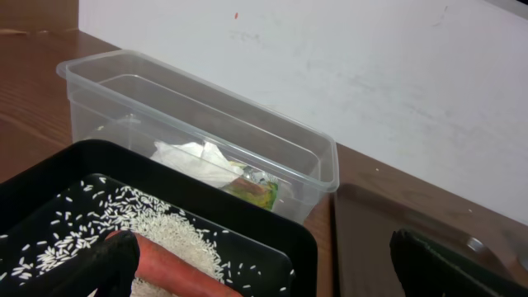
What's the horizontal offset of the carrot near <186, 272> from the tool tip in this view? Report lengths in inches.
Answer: 2.5 to the left
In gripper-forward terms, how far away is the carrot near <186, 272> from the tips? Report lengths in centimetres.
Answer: 8.0
